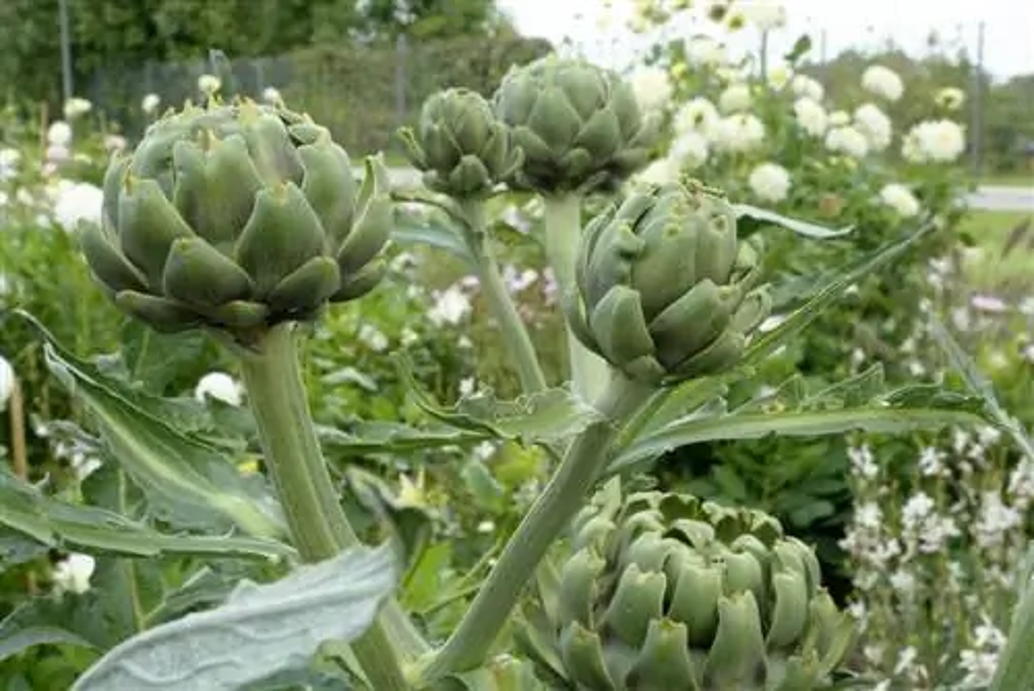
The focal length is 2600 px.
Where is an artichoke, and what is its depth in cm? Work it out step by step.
Pixel: (238, 222)
Edges: (81, 238), (387, 209)
Size in pixels = √((387 - 81)² + (238 - 209)²) = 307 px
Real size ≈ 10.8 cm
Distance from the camera = focal length · real size / size in pixels = 2600 · 10.8 / 307 = 91.5 cm
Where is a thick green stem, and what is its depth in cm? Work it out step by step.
Pixel: (536, 532)
Edges: (433, 681), (635, 383)
Size in pixels = √((635 - 433)² + (681 - 383)²) = 360 px
Real size ≈ 13.0 cm
Distance from the camera = focal length · real size / size in pixels = 2600 · 13.0 / 360 = 93.9 cm
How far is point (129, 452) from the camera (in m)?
1.024
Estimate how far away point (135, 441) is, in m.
1.028
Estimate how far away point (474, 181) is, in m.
1.273
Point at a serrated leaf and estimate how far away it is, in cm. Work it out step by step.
Pixel: (803, 425)
Edges: (609, 466), (977, 404)
Size in pixels = √((977 - 609)² + (466 - 404)²) = 373 px
Real size ≈ 14.3 cm
Distance from the camera = focal length · real size / size in pixels = 2600 · 14.3 / 373 = 99.7 cm
